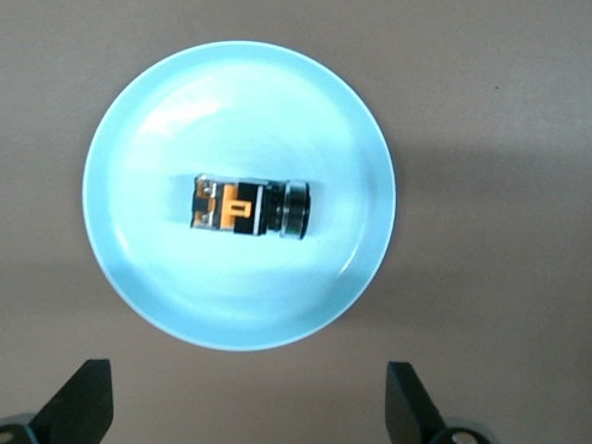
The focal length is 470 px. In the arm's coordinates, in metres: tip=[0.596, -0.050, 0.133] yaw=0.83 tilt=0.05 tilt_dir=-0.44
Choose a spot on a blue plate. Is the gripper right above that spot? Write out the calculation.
Blue plate: pixel (228, 108)
Spot straight below the gripper: (259, 280)
Gap right in the image ≈ -0.016 m
Gap up in the image ≈ 0.108 m
Image right, in the arm's axes = (cos(yaw), sin(yaw)) = (cos(0.83), sin(0.83)) = (0.675, 0.738)
Image up, in the arm's axes = (-sin(yaw), cos(yaw)) = (-0.738, 0.675)
Move = gap right × image right + gap up × image up = -0.016 × (0.675, 0.738) + 0.108 × (-0.738, 0.675) = (-0.091, 0.061) m
New position = tip + move = (0.596, -0.050) + (-0.091, 0.061) = (0.505, 0.011) m
Distance to move = √((-0.091)² + 0.061²) = 0.110 m
Lined up (within 0.02 m)? 0.110 ≥ 0.02, so no
